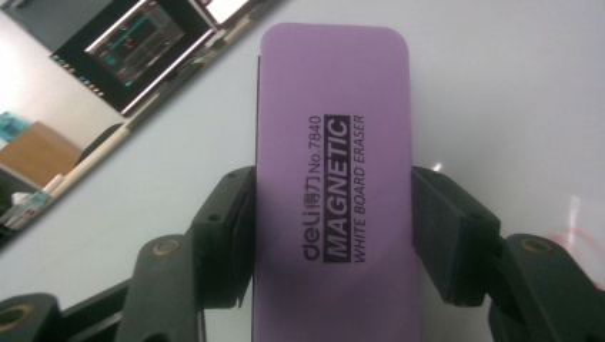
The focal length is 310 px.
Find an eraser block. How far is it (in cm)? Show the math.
Position in the image: (337, 292)
Edge pixels: (257, 183), (410, 183)
Size in pixels = 410 - 257 = 153 px
Actual size ≈ 4.4 cm
Distance from the camera = focal length * actual size / size in pixels = 310 * 4.4 / 153 = 8.9 cm
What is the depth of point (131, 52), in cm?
120.1
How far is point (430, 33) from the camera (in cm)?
13.2
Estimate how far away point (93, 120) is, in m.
2.240
